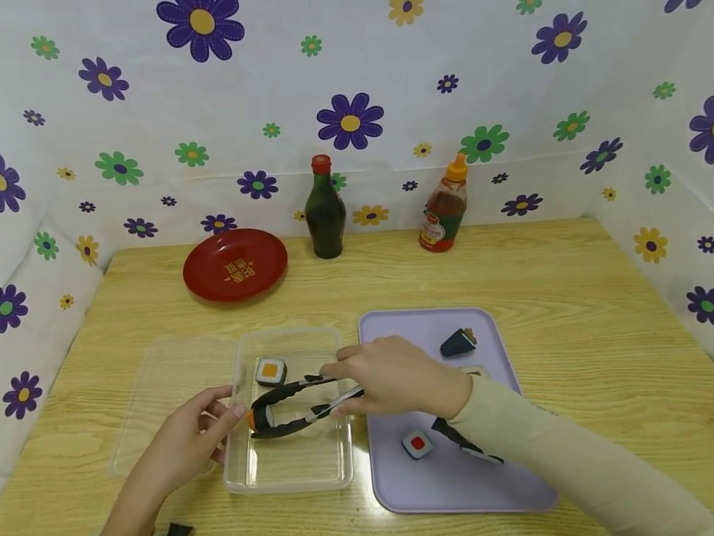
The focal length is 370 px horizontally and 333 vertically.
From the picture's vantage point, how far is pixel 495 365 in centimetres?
55.6

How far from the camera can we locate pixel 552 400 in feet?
1.763

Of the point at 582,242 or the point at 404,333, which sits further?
the point at 582,242

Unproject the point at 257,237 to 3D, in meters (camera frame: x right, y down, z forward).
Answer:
(-0.200, -0.068, 0.712)

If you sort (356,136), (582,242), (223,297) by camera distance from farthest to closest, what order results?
(582,242)
(223,297)
(356,136)

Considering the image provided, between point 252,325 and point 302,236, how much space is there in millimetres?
241

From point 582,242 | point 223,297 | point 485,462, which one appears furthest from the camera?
point 582,242

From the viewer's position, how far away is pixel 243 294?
0.661 metres

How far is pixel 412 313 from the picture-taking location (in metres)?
0.637

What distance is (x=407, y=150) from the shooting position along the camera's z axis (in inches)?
23.15

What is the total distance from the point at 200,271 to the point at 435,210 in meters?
0.453

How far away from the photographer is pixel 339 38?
1.504 ft

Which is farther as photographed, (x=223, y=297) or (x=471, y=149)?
(x=223, y=297)

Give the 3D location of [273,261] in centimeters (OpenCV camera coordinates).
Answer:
(-15.9, -1.3, 68.6)

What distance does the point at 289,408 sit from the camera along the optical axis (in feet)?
1.711

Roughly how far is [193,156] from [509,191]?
0.557 metres

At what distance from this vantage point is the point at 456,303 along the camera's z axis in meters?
0.649

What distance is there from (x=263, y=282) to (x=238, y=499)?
370mm

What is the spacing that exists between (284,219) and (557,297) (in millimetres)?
508

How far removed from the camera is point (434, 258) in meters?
0.718

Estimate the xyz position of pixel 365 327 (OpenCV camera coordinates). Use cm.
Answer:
(1.3, 10.8, 61.2)

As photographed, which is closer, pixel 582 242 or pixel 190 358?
pixel 190 358

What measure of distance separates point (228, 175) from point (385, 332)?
15.71 inches
